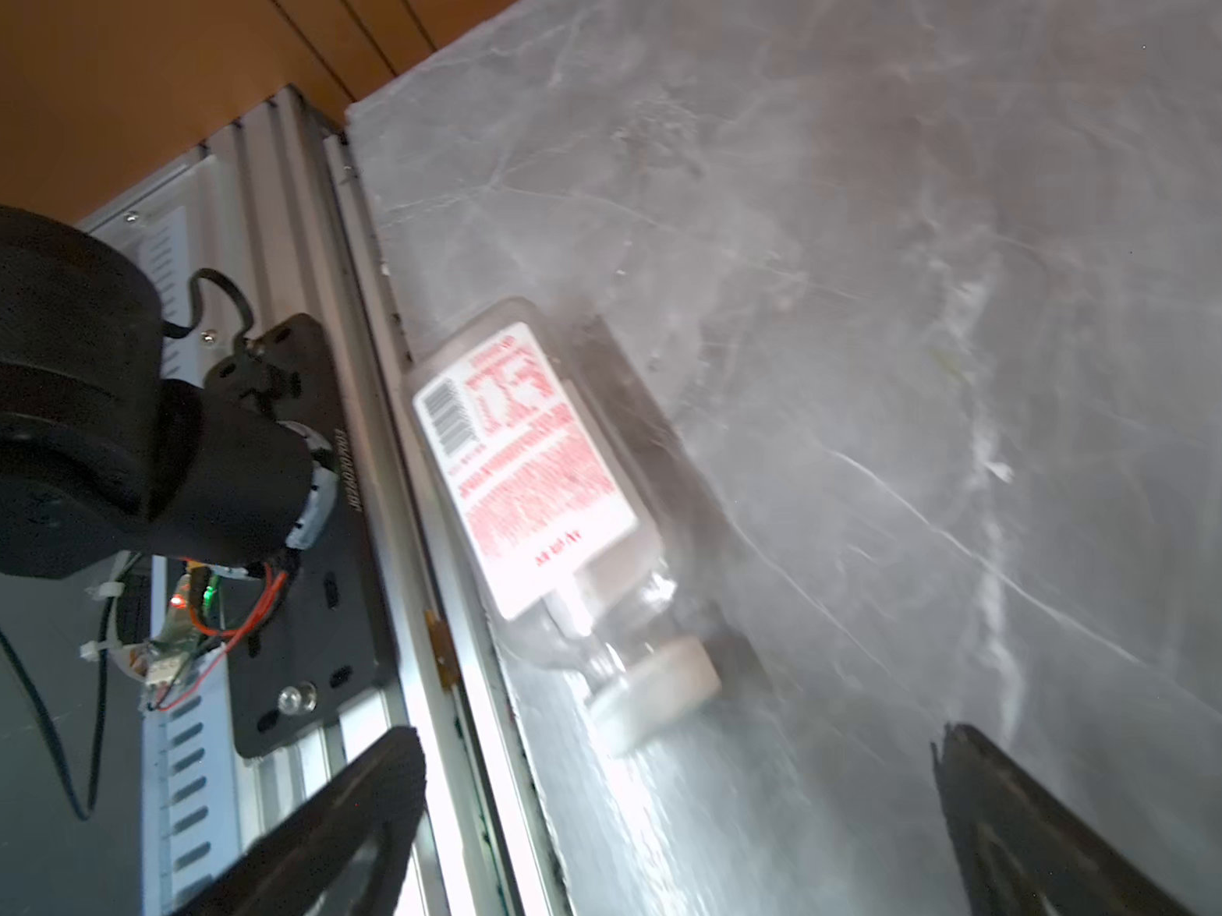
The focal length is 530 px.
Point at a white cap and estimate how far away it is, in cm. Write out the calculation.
Position in the image: (668, 684)
Edge pixels: (593, 733), (708, 658)
Size in the image = √((708 − 593)² + (733 − 658)²) = 137 px
Physical size ≈ 3.9 cm
Depth = focal length × physical size / size in the image = 530 × 3.9 / 137 = 15.1 cm
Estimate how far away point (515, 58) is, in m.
0.332
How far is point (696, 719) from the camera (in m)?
0.184
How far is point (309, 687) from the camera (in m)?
0.213
